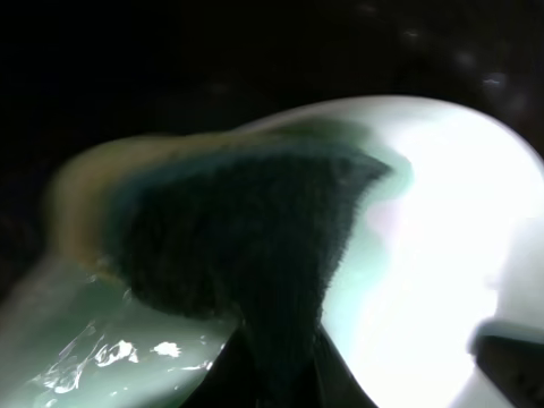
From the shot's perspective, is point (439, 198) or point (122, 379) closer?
point (122, 379)

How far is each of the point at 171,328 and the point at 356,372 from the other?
7.4 centimetres

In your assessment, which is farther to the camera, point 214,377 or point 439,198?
point 439,198

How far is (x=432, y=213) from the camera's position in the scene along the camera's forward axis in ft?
0.40

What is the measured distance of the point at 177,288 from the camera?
0.10m

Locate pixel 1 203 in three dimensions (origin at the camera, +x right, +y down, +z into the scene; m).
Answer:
(-0.055, 0.000, 0.076)

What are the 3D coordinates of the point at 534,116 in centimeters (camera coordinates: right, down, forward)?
(9.0, -3.0, 12.3)

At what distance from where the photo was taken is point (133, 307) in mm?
97

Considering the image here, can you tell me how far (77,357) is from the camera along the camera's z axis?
9.5 cm

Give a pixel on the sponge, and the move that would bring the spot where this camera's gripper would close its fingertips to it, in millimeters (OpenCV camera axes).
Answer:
(243, 238), offset (-8, -25, -3)

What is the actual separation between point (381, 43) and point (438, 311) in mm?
102

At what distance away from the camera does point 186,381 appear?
101 millimetres

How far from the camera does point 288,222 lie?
0.311 ft

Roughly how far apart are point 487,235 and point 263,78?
10.6 centimetres

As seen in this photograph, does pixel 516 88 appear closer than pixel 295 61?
No

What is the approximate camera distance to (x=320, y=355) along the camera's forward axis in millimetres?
70

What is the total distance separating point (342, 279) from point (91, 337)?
0.240 ft

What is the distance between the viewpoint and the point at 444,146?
11.2cm
